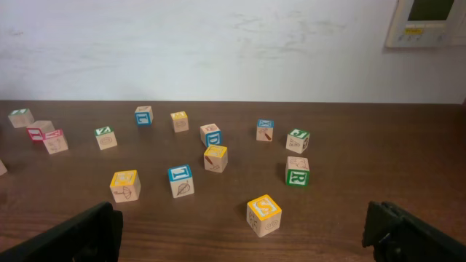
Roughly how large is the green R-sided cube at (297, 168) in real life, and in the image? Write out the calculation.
Actual size ≈ 4.1 cm
Edge pixels: (297, 157), (297, 185)
Apparent size = 185 - 157 = 28 px
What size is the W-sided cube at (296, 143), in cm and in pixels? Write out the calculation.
Actual size ≈ 3.8 cm
Edge pixels: (295, 151), (300, 130)
Apparent size = √((300 - 295)² + (151 - 130)²) = 22 px
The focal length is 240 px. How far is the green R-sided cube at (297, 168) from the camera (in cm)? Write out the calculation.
Distance from the camera = focal length × actual size / apparent size = 240 × 4.1 / 28 = 35.1 cm
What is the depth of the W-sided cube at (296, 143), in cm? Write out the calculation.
Distance from the camera = focal length × actual size / apparent size = 240 × 3.8 / 22 = 41.5 cm
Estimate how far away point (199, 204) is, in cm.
31.6
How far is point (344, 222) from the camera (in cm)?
29.0
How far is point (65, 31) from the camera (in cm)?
55.2
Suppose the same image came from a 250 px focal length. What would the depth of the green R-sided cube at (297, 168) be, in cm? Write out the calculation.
Distance from the camera = focal length × actual size / apparent size = 250 × 4.1 / 28 = 36.6 cm
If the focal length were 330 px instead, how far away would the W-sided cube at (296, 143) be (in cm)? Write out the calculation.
Distance from the camera = focal length × actual size / apparent size = 330 × 3.8 / 22 = 57.0 cm
